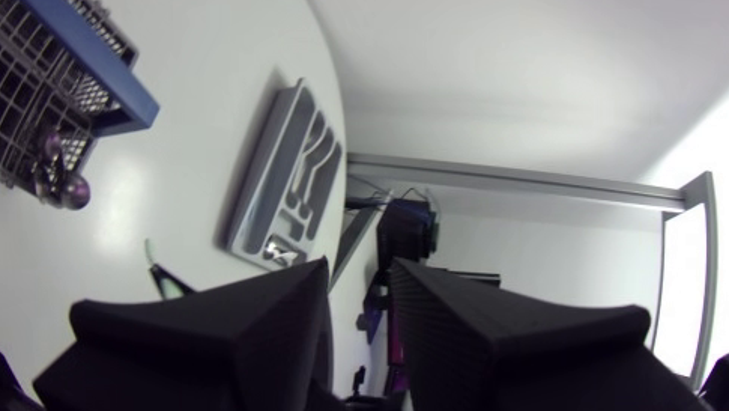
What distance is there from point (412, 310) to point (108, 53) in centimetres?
17.9

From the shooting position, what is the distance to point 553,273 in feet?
6.648

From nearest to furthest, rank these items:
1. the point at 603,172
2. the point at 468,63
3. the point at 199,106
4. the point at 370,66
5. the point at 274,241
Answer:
1. the point at 199,106
2. the point at 274,241
3. the point at 468,63
4. the point at 370,66
5. the point at 603,172

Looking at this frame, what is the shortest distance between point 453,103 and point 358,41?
1.197ft

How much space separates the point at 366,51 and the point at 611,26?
2.126 feet

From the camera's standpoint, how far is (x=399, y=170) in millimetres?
1043

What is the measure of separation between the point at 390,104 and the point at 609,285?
6.572 feet

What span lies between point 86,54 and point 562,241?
2457 mm

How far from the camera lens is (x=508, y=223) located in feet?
7.170

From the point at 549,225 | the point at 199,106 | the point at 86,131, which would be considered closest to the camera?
the point at 86,131

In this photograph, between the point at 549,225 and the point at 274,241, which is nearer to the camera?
the point at 274,241

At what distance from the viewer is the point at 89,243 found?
0.298 metres

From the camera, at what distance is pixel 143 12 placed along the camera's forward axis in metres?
0.311

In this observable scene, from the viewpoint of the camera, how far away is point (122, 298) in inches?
13.66

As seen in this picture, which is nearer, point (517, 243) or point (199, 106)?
point (199, 106)

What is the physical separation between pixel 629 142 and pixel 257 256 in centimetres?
121.0

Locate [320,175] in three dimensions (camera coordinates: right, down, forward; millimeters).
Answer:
(-107, -74, 832)

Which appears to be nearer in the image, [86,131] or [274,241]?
[86,131]

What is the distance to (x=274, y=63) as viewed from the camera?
0.615m

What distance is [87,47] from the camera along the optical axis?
110 mm

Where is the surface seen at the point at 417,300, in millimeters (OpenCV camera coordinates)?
(13, 24, 85)

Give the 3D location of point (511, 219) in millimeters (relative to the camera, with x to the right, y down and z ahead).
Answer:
(1004, 105, 2175)

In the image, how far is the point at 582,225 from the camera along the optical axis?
2001 millimetres
